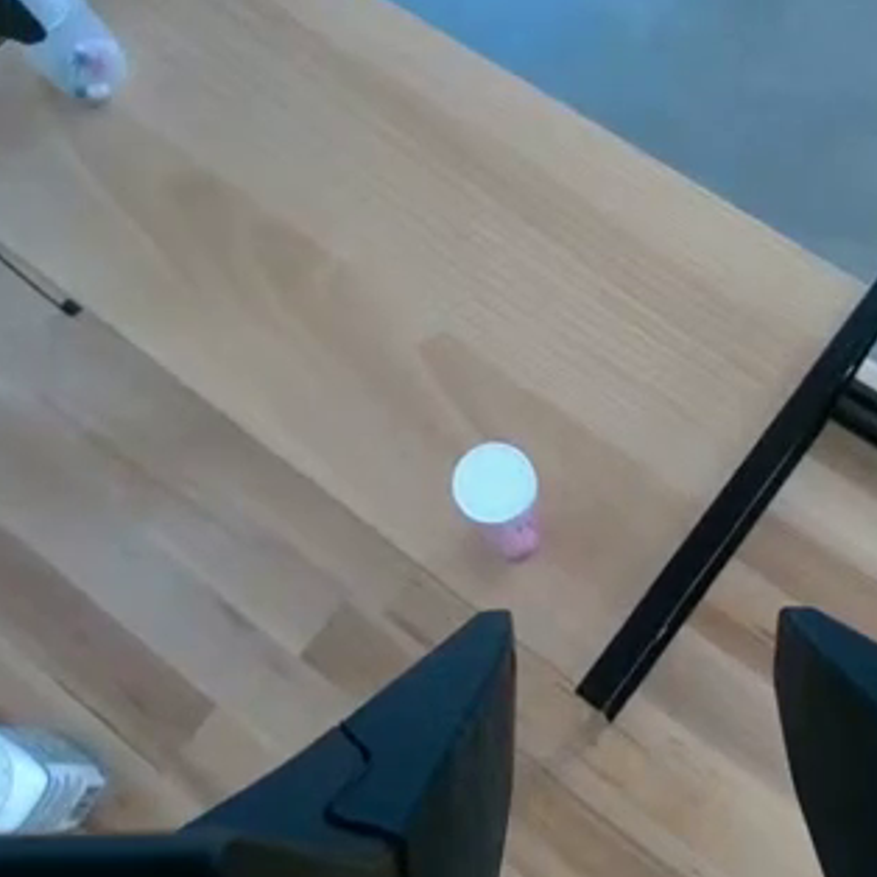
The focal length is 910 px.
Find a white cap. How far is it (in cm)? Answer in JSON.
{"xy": [495, 476], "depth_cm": 28.4}
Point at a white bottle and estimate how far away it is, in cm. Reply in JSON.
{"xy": [1, 780], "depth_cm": 39.3}
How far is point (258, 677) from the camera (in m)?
0.480
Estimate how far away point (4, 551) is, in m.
0.502
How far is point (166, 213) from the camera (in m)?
0.390
